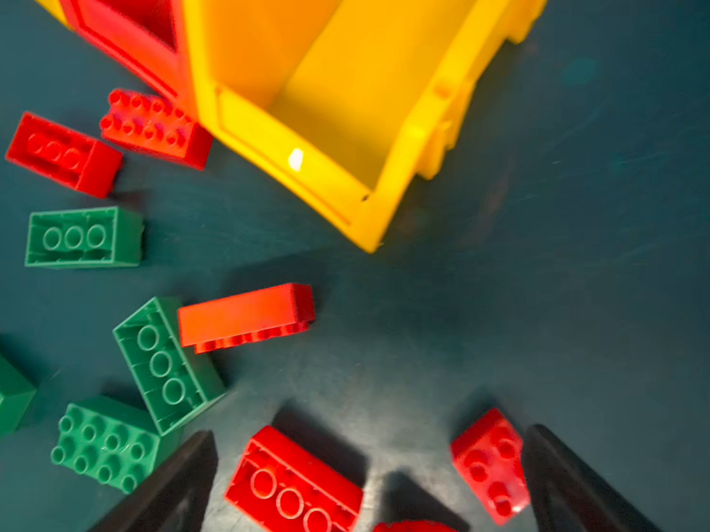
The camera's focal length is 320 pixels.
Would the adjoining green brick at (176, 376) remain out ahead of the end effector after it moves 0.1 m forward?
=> no
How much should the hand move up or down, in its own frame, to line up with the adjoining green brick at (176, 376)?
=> down 0.042 m
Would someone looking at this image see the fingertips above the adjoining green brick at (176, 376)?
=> no
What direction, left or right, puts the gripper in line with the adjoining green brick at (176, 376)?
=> left
